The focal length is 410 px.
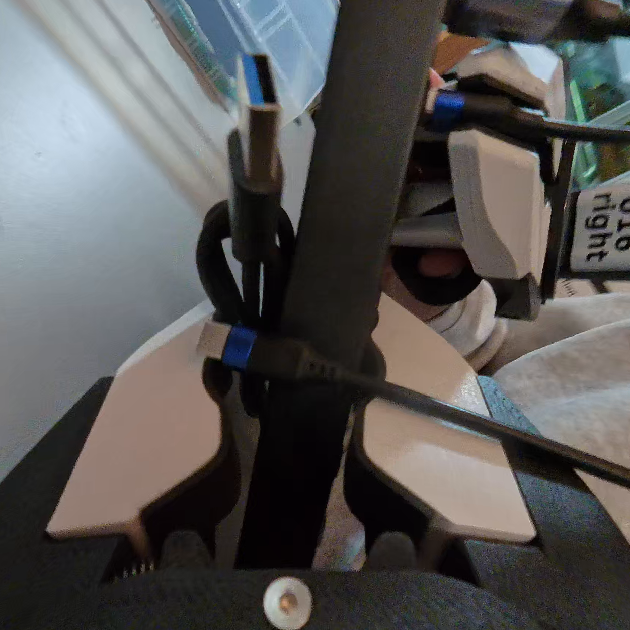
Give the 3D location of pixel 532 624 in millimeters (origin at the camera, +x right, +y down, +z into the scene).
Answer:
(26, 37, 48)

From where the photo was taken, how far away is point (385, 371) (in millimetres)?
94

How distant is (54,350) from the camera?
121 mm

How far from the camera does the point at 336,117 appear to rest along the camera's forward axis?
84 mm

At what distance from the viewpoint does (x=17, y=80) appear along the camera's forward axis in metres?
0.153

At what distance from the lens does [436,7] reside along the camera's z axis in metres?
0.080

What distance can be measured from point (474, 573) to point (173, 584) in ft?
0.134

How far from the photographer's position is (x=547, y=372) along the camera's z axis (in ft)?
0.996

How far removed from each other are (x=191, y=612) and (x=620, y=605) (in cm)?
5.5

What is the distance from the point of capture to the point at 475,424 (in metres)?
0.078

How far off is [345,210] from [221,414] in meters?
0.050

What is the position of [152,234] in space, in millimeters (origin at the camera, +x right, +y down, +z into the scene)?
(-76, -37, 184)

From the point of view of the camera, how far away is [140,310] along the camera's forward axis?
0.521 ft

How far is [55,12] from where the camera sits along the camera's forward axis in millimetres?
189

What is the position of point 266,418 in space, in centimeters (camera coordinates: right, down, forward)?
(-1.2, 2.5, 9.5)
